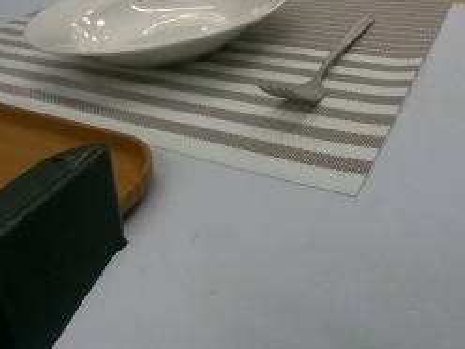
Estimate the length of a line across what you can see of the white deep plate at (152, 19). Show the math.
Real span ≈ 19.2 cm
Opposite edges: (27, 35), (282, 3)
Span in pixels = √((282 − 27)² + (35 − 3)²) = 257 px
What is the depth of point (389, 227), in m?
0.17
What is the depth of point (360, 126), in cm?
23.3
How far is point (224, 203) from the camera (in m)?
0.19
